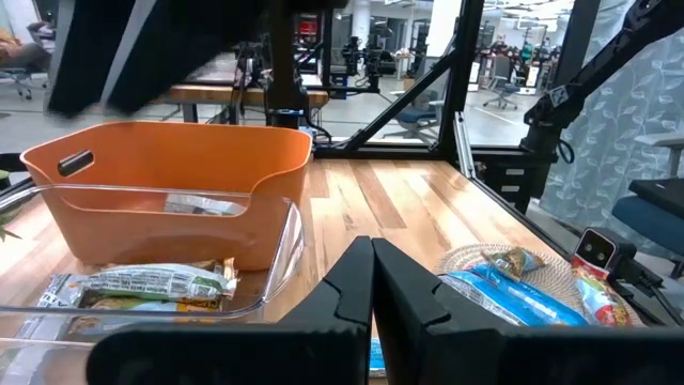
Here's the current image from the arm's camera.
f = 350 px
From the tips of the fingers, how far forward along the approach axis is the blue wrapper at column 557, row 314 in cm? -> 14.8 cm
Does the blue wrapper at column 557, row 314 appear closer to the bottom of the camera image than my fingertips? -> Yes
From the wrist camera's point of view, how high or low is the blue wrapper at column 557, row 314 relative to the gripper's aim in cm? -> 14.3 cm down
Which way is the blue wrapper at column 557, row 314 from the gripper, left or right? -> Right
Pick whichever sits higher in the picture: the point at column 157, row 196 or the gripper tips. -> The point at column 157, row 196
